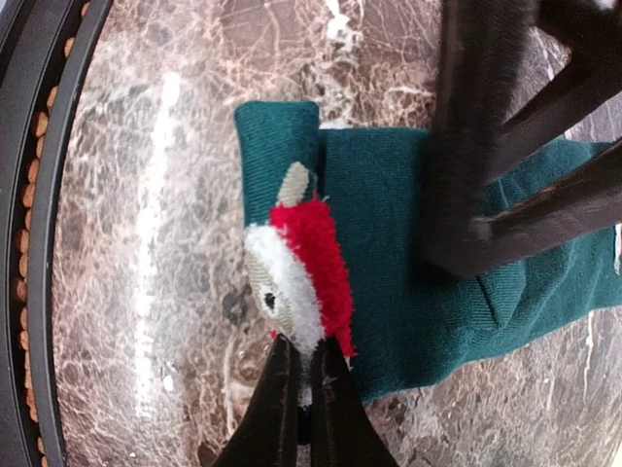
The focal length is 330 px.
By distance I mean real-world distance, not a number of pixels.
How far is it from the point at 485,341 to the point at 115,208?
0.13 metres

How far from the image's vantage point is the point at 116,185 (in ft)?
0.29

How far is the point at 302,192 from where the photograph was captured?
0.263 ft

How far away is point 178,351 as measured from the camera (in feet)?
0.30

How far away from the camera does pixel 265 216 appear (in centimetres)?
8.0

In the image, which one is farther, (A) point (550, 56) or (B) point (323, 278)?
(A) point (550, 56)

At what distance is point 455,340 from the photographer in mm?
94

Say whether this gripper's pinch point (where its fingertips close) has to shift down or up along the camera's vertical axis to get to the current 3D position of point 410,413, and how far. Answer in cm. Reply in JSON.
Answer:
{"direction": "down", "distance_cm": 3.4}

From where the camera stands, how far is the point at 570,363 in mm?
118

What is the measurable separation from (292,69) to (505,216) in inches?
3.04

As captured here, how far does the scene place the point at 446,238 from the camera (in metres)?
0.07

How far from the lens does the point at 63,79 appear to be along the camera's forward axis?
0.09 metres

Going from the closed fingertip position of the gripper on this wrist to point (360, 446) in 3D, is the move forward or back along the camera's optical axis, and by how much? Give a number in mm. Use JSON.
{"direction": "back", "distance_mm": 38}

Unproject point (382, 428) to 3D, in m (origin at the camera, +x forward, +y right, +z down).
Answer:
(0.101, 0.028, 0.068)

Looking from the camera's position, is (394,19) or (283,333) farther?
(394,19)

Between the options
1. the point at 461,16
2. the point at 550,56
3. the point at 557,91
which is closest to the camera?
the point at 461,16

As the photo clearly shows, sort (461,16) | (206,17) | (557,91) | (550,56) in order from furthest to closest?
(550,56) → (206,17) → (557,91) → (461,16)

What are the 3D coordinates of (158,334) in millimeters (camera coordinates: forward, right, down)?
(91, -43, 30)

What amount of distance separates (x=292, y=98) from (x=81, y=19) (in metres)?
0.09

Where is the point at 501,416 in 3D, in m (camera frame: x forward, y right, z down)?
(0.110, 0.086, 0.078)

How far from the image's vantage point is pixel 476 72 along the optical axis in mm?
46

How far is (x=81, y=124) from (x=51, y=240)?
3.9 cm

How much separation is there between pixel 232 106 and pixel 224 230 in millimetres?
38

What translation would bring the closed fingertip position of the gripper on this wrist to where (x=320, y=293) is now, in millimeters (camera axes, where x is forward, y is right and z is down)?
(0, 3, -16)

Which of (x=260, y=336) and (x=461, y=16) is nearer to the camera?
(x=461, y=16)

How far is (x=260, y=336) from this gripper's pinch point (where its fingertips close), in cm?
2.0

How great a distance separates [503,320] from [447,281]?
0.03 metres
